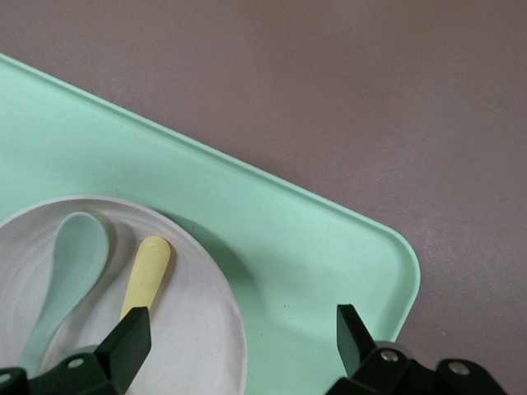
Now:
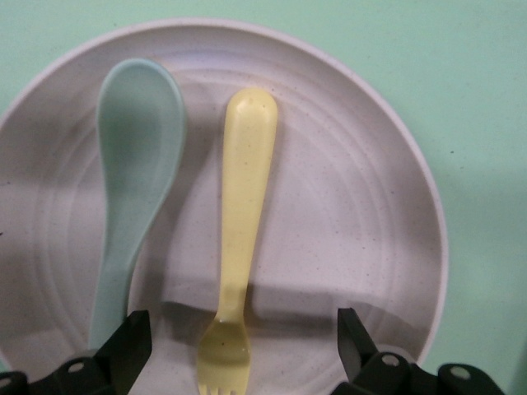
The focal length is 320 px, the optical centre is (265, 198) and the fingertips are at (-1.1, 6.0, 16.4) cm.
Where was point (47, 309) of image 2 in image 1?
out of view
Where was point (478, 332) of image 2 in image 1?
out of view
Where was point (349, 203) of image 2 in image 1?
[207, 322]
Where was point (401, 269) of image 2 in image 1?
[228, 376]
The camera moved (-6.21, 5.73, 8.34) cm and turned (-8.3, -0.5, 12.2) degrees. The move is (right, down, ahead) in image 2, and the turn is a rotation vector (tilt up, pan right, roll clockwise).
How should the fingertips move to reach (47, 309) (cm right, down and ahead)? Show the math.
Match in image 1: out of view, so can't triangulate
Estimated depth ≈ 15.5 cm
Right of the camera = (x − centre x) × depth / focal length = (47 − 265) × 15.5 / 320 = -10.6 cm
Down from the camera = (y − centre y) × depth / focal length = (309 − 198) × 15.5 / 320 = 5.4 cm
Offset = (right, down, depth) − fingertips = (-10.6, 5.4, 15.5) − (-1.1, 6.0, 16.4) = (-9.5, -0.6, -0.9) cm
Is that point where the fingertips would close? no
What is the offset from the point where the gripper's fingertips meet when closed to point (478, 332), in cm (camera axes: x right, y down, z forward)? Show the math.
Match in image 1: out of view, so can't triangulate
Estimated depth ≈ 15.5 cm
Right of the camera ≈ 10.5 cm
Down from the camera ≈ 6.6 cm
Offset = (right, down, depth) − fingertips = (10.5, 6.6, 15.5) − (-1.1, 6.0, 16.4) = (11.6, 0.6, -0.9) cm
Is that point where the fingertips would close? no
